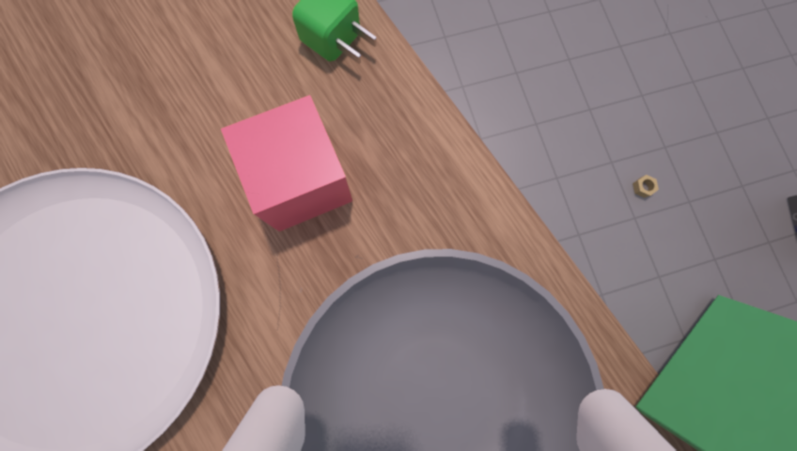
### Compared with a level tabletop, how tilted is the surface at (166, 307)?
0°.

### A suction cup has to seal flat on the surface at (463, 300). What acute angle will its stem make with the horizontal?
51°.

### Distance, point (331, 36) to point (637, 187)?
7 inches.

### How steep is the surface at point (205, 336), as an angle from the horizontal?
31°.

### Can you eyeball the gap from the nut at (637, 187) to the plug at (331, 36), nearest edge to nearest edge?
6 inches.

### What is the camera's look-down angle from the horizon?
79°.

